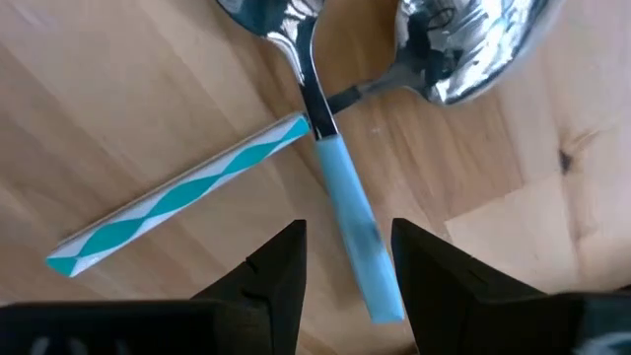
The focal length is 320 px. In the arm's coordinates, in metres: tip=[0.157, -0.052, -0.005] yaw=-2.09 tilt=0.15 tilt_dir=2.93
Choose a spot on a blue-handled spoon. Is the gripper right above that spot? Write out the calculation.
Blue-handled spoon: at (339, 197)
Going straight down, the gripper lands at: (351, 225)
Gap right in the image ≈ -0.004 m
Gap up in the image ≈ 0.011 m
Image right, in the arm's axes = (cos(yaw), sin(yaw)) = (cos(-2.09), sin(-2.09)) = (-0.496, -0.868)
Image up, in the arm's axes = (-sin(yaw), cos(yaw)) = (0.868, -0.496)
Move = gap right · image right + gap up · image up = -0.004 · (-0.496, -0.868) + 0.011 · (0.868, -0.496) = (0.012, -0.002) m
Goal = tip + move = (0.157, -0.052) + (0.012, -0.002) = (0.169, -0.054) m
Length of the move = √(0.012² + (-0.002)²) = 0.012 m
Lined up (within 0.02 m)? 0.012 < 0.02, so yes
